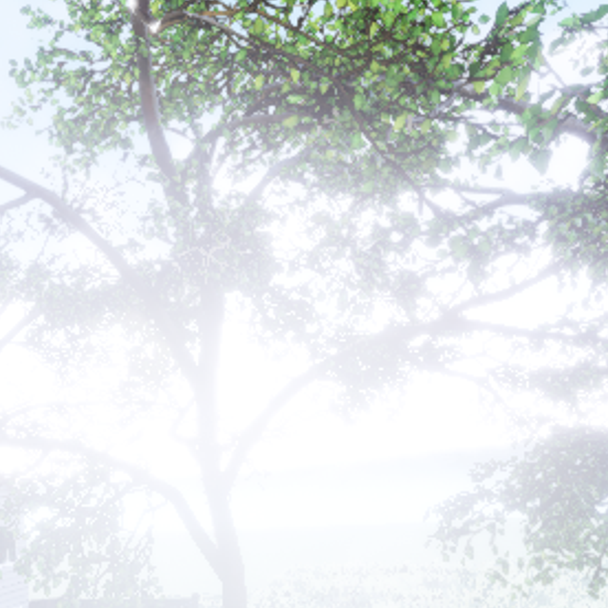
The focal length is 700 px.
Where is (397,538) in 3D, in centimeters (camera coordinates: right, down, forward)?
(889, 2266, 6515)

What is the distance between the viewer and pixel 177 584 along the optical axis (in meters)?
43.2

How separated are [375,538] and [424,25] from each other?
61374mm

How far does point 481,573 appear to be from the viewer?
3994 cm

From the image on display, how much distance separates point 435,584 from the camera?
35.8 metres

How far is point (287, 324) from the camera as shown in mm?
10658

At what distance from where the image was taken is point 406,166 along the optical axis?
13571 mm

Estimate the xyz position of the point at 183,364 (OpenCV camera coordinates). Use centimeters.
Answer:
(-234, 125, 1345)

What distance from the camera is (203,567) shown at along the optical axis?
51283 millimetres

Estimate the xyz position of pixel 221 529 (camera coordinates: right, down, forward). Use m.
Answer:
(-1.62, 4.43, 13.04)

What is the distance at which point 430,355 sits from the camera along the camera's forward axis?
14246mm

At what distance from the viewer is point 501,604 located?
101 feet

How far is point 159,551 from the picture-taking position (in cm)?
6393
